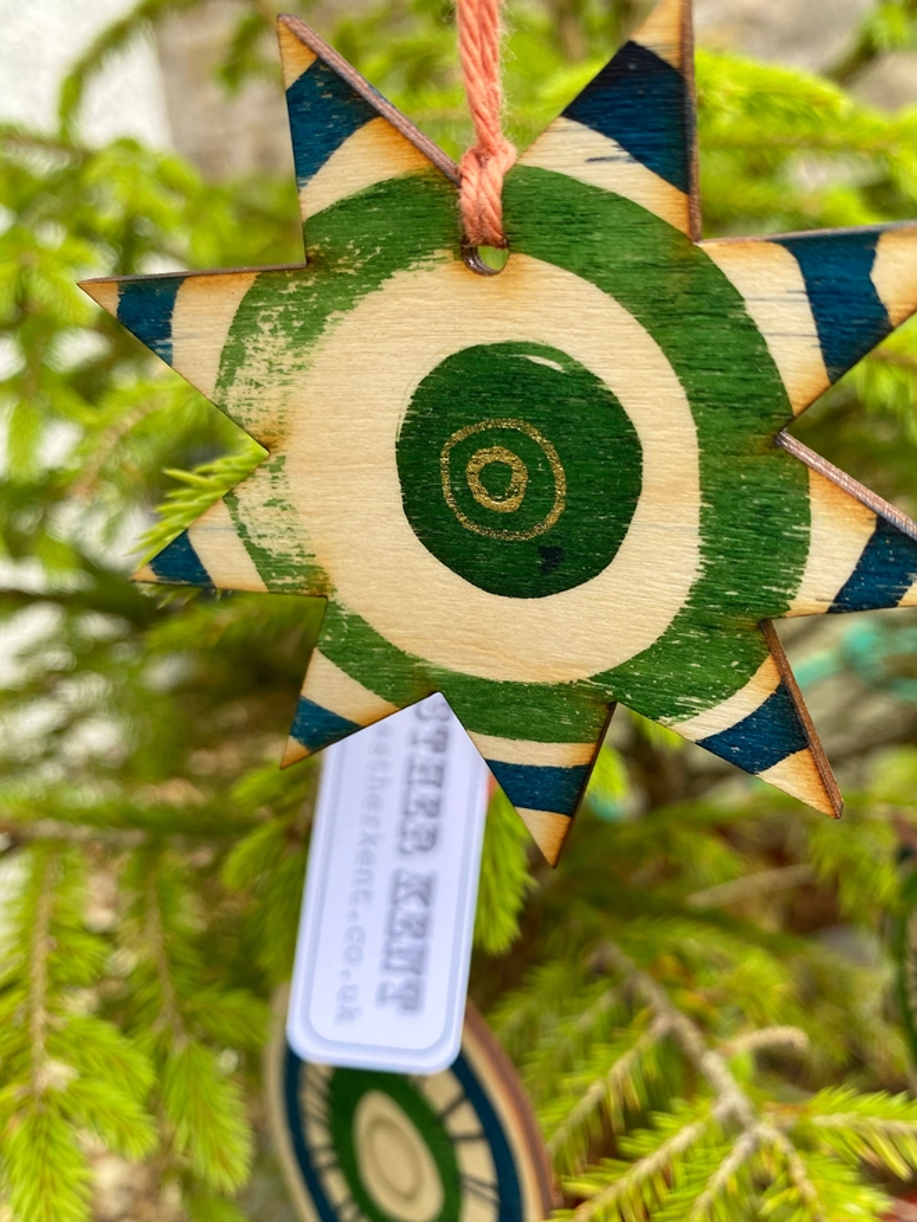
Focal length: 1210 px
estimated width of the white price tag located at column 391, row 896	1.9 cm
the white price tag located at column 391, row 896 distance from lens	14.0 cm
